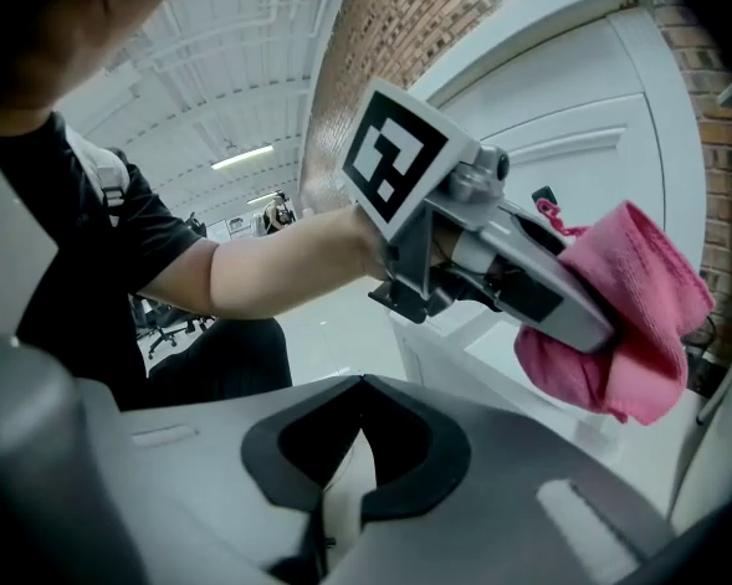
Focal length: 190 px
**Which would the camera see as farther away: pixel (338,302) or pixel (431,118)? Answer in JSON.**
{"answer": "pixel (338,302)"}

**Need the closer of pixel (286,285) and pixel (441,173) to the camera. Answer in JSON.**
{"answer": "pixel (441,173)"}

**Camera-to-pixel (327,363) range (cm)? Answer in JSON.**
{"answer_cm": 92.3}

**6 centimeters — is pixel (415,251) closer than that to the camera? Answer in JSON.**
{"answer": false}

**please estimate depth for pixel (205,179)
[cm] Answer in JSON.**
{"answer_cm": 327.2}

**How far off is pixel (327,363) from pixel (338,302) (cm)? Answer in JSON.**
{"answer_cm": 77.8}

